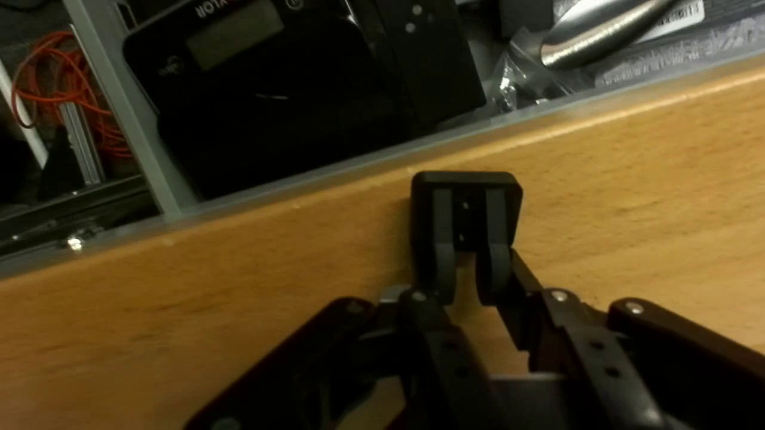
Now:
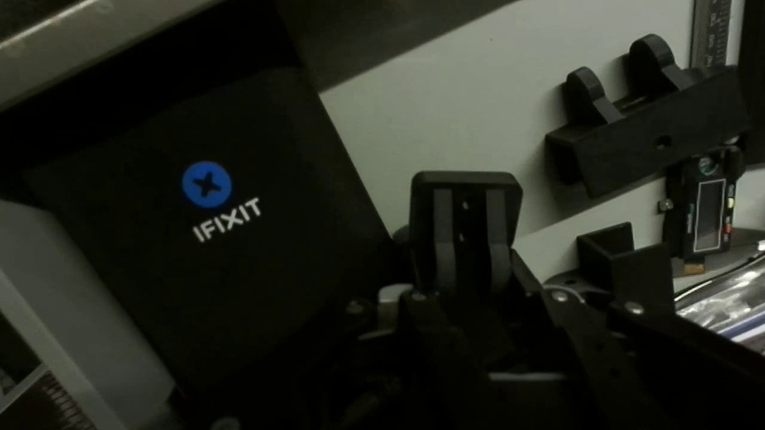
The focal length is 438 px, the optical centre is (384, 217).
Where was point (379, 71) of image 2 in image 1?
out of view
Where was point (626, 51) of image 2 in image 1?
out of view
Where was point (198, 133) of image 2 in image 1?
out of view
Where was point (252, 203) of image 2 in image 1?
out of view
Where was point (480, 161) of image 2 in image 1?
out of view
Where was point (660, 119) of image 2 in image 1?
out of view
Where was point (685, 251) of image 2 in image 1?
out of view
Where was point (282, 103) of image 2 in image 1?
out of view
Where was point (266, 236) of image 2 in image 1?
out of view
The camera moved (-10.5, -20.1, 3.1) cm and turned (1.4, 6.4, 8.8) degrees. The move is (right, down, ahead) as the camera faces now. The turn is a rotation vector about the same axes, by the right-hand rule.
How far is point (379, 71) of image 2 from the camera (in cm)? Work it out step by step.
Match in image 1: out of view, so can't triangulate
Depth by eye ≈ 22.2 cm
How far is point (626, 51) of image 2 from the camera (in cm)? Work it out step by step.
Match in image 1: out of view, so can't triangulate
Depth by eye ≈ 22.7 cm
